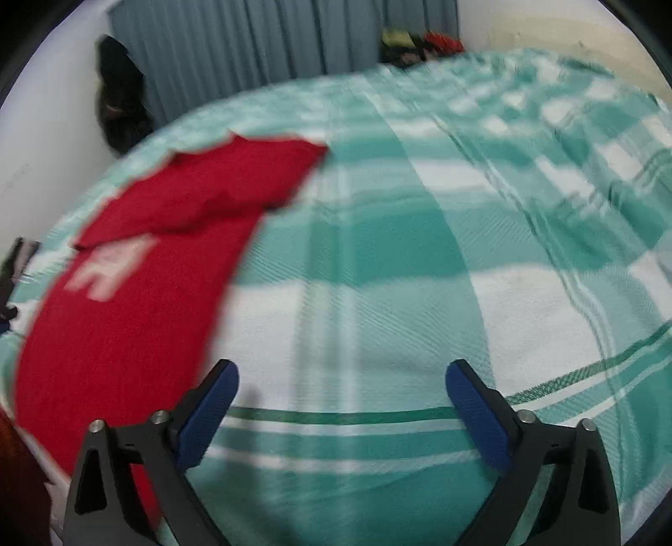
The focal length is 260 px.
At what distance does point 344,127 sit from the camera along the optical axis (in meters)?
0.372

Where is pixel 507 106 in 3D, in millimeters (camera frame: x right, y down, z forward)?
(388, -412, 384)

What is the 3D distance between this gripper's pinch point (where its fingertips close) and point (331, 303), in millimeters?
29

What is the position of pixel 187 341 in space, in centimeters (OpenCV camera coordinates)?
(-8.4, 3.0, 12.6)

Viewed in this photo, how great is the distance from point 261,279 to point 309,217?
6.9cm

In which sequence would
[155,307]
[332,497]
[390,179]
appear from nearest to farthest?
[332,497], [155,307], [390,179]

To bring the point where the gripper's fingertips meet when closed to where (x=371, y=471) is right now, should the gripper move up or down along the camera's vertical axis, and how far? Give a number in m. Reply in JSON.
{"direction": "down", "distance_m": 0.037}

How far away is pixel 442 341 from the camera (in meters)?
0.116

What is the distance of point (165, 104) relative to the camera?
1.620m

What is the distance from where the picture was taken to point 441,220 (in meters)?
0.179

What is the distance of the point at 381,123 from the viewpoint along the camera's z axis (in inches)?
14.64

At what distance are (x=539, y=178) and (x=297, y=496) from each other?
365mm

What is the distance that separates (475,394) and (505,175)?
26.9cm

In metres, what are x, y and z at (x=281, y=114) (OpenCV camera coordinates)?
(-0.136, -0.416, 0.513)

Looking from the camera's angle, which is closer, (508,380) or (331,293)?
(508,380)

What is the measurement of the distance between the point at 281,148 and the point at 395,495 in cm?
35.5

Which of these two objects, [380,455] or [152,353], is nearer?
[380,455]

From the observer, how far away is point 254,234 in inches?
7.55

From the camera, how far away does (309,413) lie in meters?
0.102

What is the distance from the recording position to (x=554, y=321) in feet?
0.362

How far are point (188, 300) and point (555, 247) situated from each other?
0.269 meters

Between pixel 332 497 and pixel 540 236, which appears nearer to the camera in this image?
pixel 332 497

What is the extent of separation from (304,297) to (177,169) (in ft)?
1.268

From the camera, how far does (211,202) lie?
232 millimetres

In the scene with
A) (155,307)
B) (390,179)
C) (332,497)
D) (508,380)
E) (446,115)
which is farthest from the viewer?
(446,115)

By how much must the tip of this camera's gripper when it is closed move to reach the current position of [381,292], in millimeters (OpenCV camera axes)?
(23, -34, 11)

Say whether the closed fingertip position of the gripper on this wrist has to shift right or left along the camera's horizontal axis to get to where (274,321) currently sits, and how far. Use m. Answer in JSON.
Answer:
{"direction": "left", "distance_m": 0.035}
